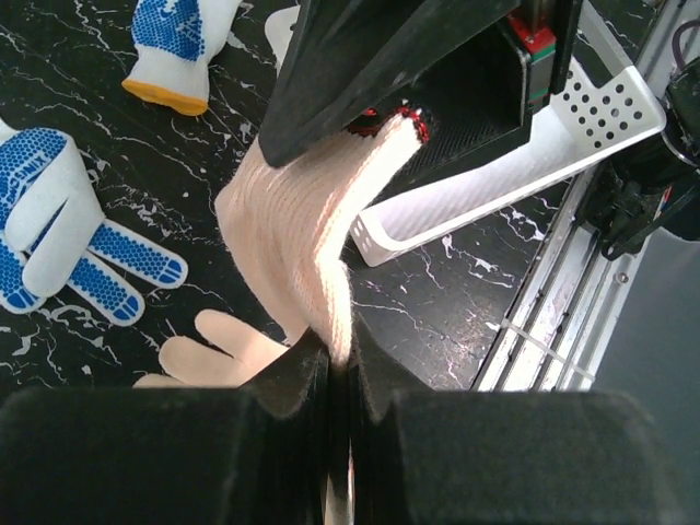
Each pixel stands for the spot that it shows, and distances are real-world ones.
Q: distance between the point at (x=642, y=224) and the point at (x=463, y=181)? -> roughly 19 centimeters
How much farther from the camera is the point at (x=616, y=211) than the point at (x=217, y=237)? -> roughly 7 centimeters
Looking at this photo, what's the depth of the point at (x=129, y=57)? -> roughly 39 centimeters
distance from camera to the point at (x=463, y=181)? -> roughly 41 centimeters
